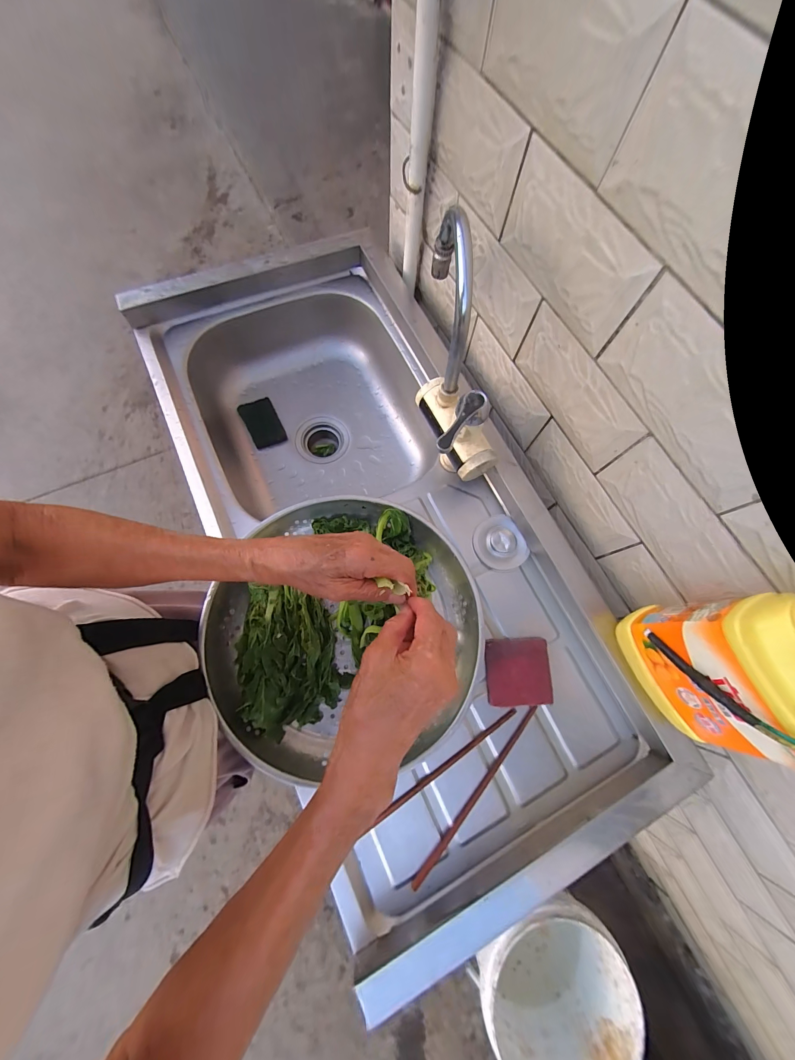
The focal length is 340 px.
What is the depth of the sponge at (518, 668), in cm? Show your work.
Edge pixels: (517, 637), (517, 707)
Actual span ≈ 9.6 cm
Span in pixels = 707 − 637 = 70 px
Depth = focal length × actual span ÷ span in pixels = 340 × 9.6 ÷ 70 = 46.6 cm
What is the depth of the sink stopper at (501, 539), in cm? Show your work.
Edge pixels: (484, 521), (514, 569)
Actual span ≈ 8.5 cm
Span in pixels = √((514 − 484)² + (569 − 521)²) = 57 px
Depth = focal length × actual span ÷ span in pixels = 340 × 8.5 ÷ 57 = 50.7 cm
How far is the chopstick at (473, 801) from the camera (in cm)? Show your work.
Edge pixels: (536, 707), (412, 889)
Actual span ≈ 27.4 cm
Span in pixels = √((536 − 412)² + (889 − 707)²) = 220 px
Depth = focal length × actual span ÷ span in pixels = 340 × 27.4 ÷ 220 = 42.3 cm
